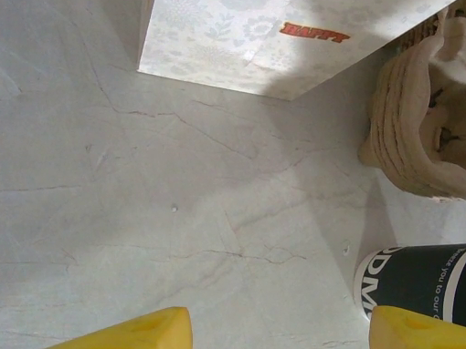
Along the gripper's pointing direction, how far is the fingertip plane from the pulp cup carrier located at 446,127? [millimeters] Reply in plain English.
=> The fingertips would draw even with the pulp cup carrier located at 446,127 after a forward move of 215mm.
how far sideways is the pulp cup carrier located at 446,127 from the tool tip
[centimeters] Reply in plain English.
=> The left-right offset of the pulp cup carrier located at 446,127 with respect to the end effector is 13.8cm right.
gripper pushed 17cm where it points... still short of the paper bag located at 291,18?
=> no
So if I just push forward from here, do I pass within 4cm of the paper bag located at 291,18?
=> no
